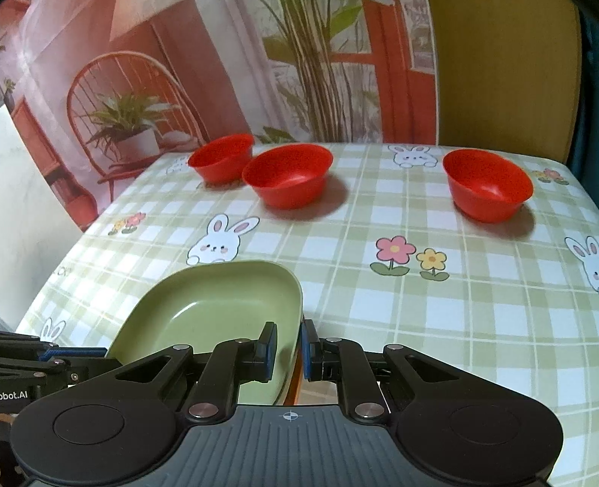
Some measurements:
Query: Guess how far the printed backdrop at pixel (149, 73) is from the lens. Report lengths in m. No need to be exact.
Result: 0.50 m.
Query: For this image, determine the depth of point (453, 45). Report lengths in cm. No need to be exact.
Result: 35 cm.
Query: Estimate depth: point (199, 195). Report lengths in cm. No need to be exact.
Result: 46 cm.
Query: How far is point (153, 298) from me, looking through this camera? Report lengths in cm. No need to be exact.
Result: 21 cm.
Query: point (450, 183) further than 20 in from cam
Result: No.
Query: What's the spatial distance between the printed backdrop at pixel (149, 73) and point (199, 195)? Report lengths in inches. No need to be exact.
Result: 14 in.
